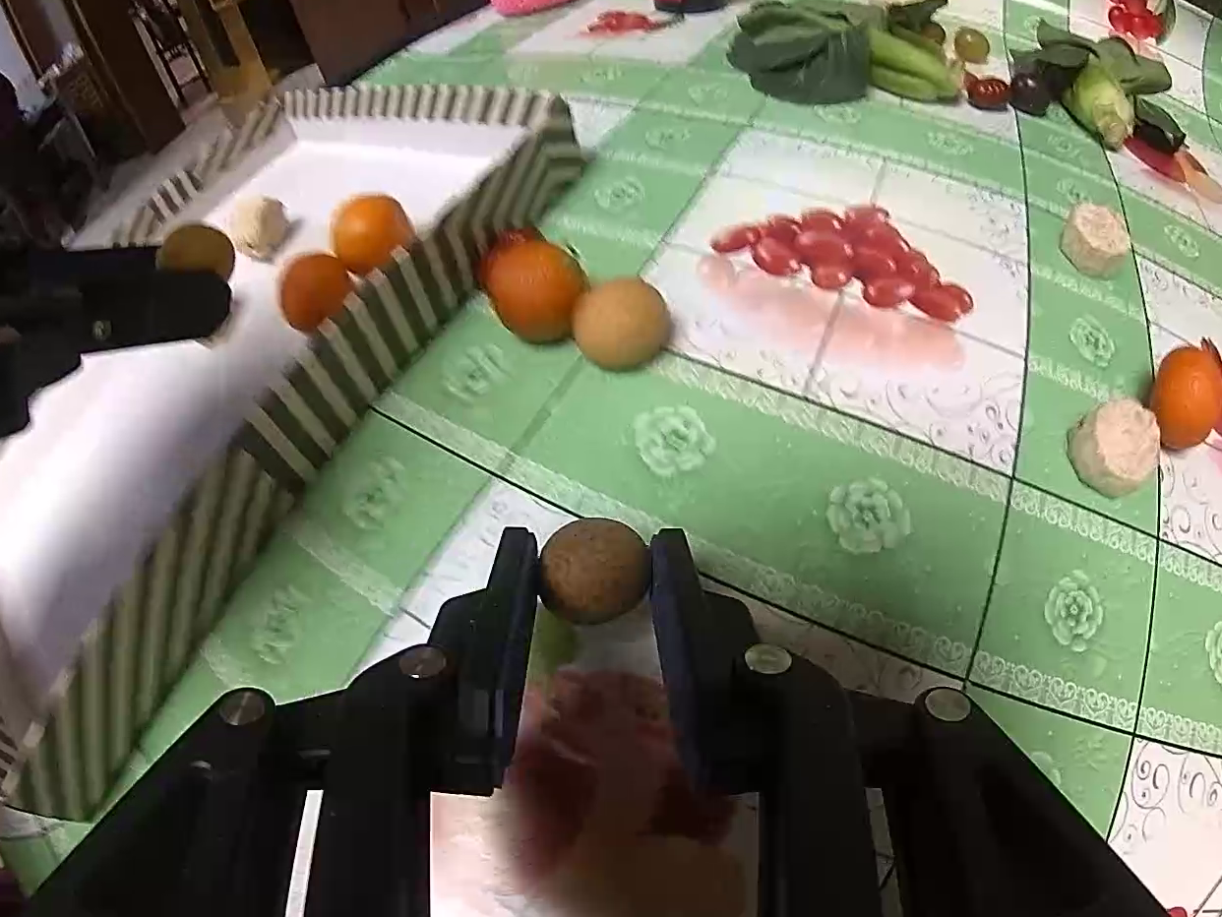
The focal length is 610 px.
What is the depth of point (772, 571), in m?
0.139
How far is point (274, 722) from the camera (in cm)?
6.1
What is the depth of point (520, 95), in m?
0.237
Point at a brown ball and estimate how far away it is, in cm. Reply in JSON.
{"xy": [593, 570], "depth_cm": 10.9}
